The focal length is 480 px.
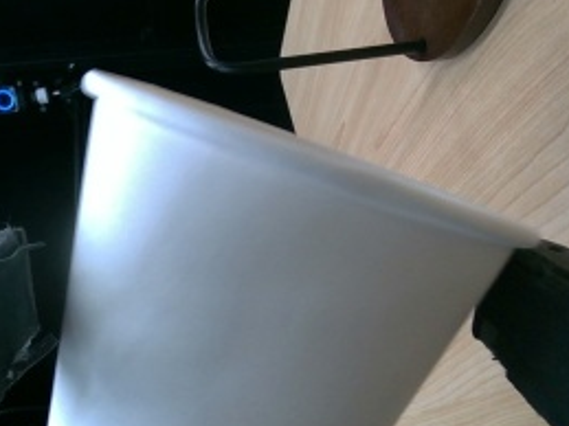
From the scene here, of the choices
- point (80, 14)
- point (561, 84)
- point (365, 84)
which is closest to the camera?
point (561, 84)

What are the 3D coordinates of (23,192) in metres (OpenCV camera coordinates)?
(-0.711, -0.057, 1.213)

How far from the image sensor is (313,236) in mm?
63

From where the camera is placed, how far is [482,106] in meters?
0.250

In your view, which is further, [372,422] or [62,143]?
[62,143]

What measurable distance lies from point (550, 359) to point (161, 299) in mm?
59

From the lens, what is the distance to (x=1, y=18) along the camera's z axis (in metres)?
1.185

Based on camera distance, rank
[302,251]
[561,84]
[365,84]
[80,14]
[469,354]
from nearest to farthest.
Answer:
[302,251], [561,84], [469,354], [365,84], [80,14]

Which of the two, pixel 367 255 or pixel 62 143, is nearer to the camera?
pixel 367 255

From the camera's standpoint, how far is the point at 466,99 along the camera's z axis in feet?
0.855

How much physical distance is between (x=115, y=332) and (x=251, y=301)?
2.5 cm

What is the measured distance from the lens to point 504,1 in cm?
22.8

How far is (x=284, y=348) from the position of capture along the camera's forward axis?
70 millimetres

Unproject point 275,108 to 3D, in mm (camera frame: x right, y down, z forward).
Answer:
(-30, -299, 1390)

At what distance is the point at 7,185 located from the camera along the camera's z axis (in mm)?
1207

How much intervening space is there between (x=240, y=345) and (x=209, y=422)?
1.6 centimetres

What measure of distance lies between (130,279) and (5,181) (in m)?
1.358

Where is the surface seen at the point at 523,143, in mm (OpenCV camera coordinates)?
(103, -30, 227)

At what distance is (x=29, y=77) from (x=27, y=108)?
0.278ft

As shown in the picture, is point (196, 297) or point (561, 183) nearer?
point (196, 297)

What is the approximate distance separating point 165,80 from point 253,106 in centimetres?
26.3

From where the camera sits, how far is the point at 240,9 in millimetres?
1367

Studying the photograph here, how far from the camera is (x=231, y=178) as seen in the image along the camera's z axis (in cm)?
6.2
